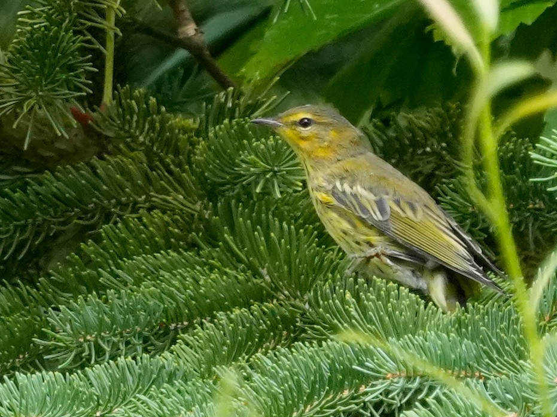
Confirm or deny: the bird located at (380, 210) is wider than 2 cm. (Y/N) Y
